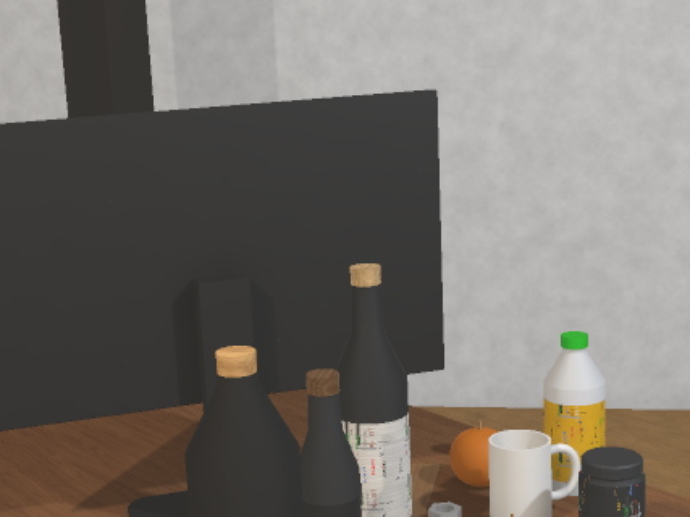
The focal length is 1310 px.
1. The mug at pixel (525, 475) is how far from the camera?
Approximately 1.4 metres.
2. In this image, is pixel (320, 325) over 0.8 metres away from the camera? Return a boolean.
True
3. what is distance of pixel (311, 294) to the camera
Roughly 1.4 metres.
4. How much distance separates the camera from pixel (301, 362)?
About 1.4 metres from the camera.
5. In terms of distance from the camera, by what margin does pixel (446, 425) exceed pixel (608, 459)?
Roughly 0.4 metres.
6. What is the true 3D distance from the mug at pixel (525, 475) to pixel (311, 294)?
About 0.3 metres.
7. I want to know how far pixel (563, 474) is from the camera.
Close to 1.5 metres.
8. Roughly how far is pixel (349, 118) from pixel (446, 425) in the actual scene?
That's roughly 0.5 metres.
